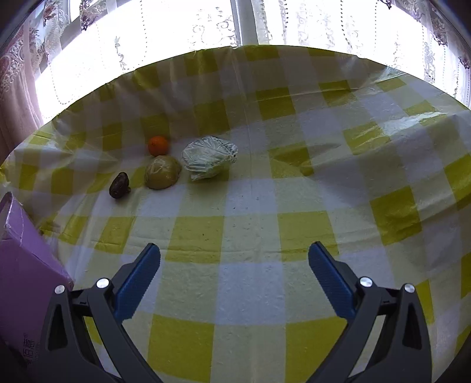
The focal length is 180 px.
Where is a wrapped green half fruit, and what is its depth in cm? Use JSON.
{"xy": [208, 157], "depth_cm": 22.1}
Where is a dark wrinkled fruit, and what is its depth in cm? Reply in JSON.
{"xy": [119, 185], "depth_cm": 22.9}
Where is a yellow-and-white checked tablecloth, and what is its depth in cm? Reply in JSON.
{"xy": [250, 230], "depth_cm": 17.9}
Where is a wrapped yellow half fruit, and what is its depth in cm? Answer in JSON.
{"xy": [162, 176], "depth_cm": 23.6}
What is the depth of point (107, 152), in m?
0.313
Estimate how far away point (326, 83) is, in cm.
24.3
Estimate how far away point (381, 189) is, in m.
0.158
